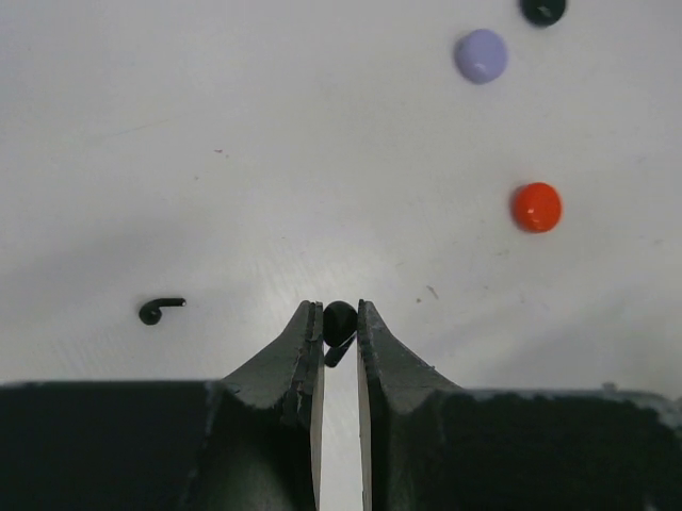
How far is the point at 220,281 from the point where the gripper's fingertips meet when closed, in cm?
19.4

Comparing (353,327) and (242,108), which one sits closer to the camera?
(353,327)

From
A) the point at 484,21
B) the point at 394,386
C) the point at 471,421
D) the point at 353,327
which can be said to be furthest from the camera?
the point at 484,21

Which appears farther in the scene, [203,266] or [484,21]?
[484,21]

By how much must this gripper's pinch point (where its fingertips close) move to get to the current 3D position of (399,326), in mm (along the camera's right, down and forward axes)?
(50, 40, 212)

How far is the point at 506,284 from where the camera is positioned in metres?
0.398

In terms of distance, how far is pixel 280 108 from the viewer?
13.53 inches

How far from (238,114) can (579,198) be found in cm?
35.0

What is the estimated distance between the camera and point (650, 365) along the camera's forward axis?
0.447 metres

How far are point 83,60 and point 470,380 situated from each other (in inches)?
16.02

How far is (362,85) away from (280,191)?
0.403ft

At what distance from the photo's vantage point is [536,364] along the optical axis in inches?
15.85

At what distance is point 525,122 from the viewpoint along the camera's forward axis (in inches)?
16.48

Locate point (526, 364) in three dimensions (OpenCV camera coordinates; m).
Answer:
(0.178, 0.101, 0.399)

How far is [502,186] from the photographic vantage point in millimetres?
405

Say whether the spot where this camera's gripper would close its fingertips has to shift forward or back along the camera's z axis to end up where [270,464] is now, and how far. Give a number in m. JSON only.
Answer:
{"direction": "back", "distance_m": 0.094}

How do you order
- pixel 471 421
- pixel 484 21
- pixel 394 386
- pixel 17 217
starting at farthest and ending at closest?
pixel 484 21 > pixel 17 217 > pixel 394 386 > pixel 471 421

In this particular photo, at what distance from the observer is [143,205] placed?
307 millimetres

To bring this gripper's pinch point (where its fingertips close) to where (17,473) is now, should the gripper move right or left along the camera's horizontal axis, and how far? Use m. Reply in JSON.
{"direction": "left", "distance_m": 0.023}

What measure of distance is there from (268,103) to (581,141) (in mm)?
330

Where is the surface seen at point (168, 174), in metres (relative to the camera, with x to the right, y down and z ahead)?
(-0.130, -0.065, 0.314)

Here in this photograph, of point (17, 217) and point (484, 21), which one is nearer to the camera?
point (17, 217)

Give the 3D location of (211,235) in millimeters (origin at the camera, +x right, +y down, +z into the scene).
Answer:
(-100, -18, 320)

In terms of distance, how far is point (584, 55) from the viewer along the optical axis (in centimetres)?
45.0

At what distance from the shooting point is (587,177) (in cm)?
43.8

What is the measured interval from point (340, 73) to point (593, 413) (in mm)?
373

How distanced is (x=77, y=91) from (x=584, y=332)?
0.498 meters
